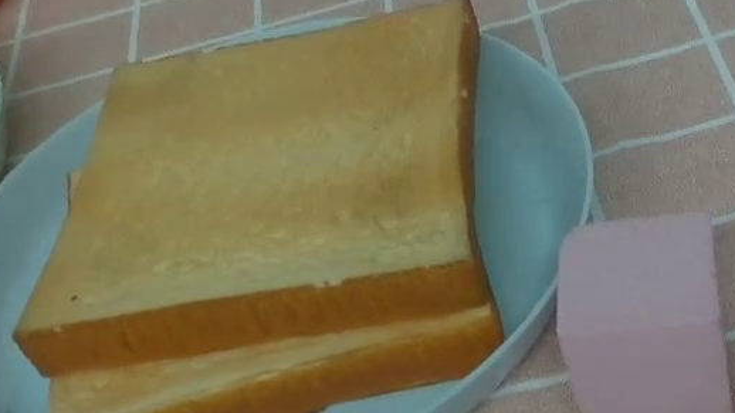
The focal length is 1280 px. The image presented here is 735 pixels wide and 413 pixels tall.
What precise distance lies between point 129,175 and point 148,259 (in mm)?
38

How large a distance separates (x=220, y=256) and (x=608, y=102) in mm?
130

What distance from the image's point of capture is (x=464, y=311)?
305 millimetres

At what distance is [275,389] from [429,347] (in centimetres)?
3.9

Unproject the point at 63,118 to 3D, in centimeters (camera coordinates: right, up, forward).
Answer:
(-10.6, 3.0, 46.4)

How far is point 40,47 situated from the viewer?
50.5cm

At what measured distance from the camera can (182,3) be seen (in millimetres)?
498

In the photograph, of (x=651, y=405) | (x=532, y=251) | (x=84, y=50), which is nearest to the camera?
(x=651, y=405)

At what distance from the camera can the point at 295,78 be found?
373 mm

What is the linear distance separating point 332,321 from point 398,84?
8.0cm

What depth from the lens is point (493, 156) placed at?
372 millimetres

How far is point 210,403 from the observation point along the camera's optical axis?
313 millimetres

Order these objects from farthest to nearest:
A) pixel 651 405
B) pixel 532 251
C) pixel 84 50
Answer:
pixel 84 50
pixel 532 251
pixel 651 405

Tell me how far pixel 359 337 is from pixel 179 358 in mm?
47

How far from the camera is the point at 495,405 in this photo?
30.6 cm

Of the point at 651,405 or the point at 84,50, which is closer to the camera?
the point at 651,405

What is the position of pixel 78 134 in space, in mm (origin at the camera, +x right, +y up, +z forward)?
(-89, 22, 410)

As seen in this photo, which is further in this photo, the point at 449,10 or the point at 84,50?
the point at 84,50

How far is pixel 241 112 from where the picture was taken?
368 mm

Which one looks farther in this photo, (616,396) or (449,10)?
(449,10)

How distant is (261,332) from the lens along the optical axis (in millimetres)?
314

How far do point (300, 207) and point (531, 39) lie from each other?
0.124 m

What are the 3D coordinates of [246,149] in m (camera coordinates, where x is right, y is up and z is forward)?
(-0.033, 0.015, 0.353)
